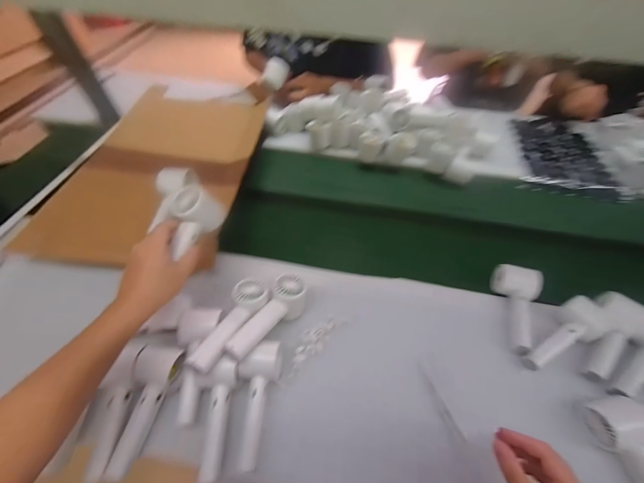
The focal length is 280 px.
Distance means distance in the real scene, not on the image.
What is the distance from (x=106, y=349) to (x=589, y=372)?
66.9cm

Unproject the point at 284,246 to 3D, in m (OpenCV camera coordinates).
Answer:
(-0.113, 0.014, 0.859)

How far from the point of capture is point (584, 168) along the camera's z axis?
70.8 cm

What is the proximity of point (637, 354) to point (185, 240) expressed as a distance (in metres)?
0.709

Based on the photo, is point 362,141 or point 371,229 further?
point 371,229

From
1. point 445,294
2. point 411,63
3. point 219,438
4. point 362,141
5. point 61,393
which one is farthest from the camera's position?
point 411,63

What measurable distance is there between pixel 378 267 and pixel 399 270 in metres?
0.062

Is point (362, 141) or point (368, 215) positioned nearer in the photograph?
point (362, 141)

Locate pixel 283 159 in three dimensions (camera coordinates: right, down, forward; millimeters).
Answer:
(-111, -235, 817)

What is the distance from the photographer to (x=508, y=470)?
30.4 centimetres

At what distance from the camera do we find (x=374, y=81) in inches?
32.23

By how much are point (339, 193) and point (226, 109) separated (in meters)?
0.396

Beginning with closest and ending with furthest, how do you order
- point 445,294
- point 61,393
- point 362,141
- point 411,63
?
point 61,393
point 445,294
point 362,141
point 411,63

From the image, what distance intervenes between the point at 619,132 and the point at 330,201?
0.803 metres

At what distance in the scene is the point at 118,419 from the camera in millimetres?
386

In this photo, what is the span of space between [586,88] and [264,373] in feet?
3.473

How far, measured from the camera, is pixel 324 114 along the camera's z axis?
29.63 inches

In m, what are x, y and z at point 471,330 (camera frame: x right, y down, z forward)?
(0.280, 0.167, 0.530)

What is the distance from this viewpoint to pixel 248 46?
950 millimetres

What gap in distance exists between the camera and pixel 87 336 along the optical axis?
1.046 feet

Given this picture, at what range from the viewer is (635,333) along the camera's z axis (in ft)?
1.445

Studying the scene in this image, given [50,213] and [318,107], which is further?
[318,107]

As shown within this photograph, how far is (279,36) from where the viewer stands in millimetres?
899
